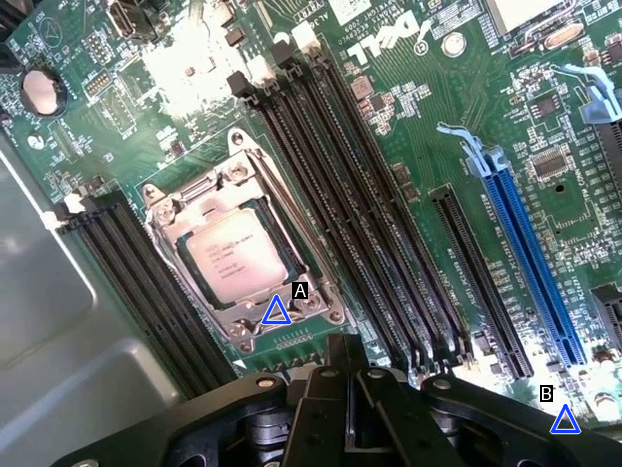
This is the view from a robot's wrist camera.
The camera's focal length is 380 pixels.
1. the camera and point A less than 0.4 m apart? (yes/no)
Yes
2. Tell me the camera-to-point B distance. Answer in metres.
Approx. 0.173 m
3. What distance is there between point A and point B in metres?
Approx. 0.142 m
